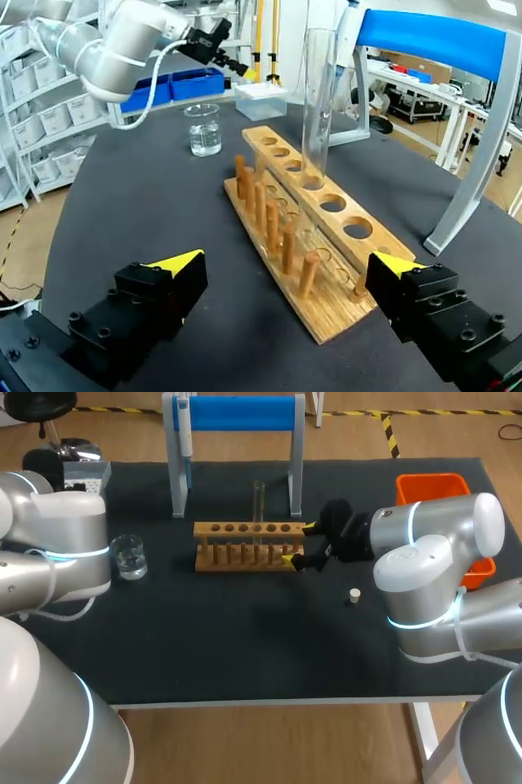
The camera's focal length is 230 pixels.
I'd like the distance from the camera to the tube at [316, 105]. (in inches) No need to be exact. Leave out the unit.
6
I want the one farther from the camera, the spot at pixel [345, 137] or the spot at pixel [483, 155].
spot at pixel [345, 137]
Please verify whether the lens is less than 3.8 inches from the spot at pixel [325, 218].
no
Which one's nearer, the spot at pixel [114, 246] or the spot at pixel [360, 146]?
spot at pixel [114, 246]
